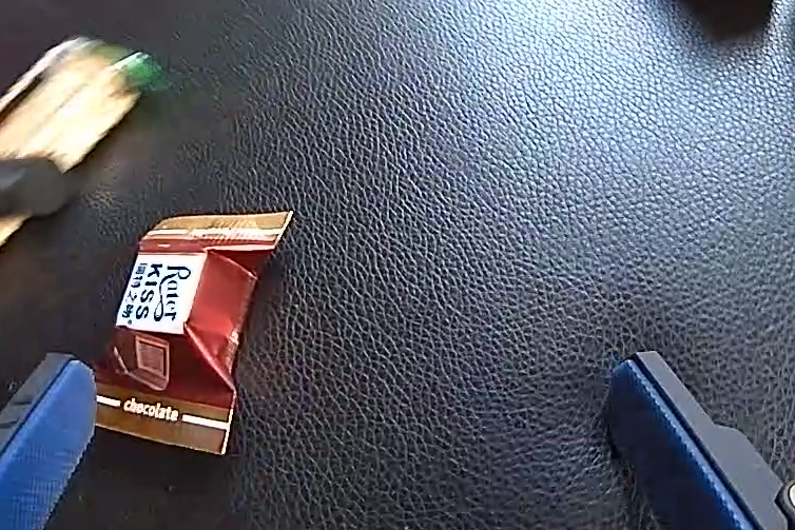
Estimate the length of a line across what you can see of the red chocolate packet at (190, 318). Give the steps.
True size ≈ 2.7 cm
Opposite edges: (122, 299), (240, 332)
Apparent size = √((240 - 122)² + (332 - 299)²) = 123 px
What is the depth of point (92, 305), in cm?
16.8
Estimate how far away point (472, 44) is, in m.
0.18
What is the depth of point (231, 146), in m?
0.19
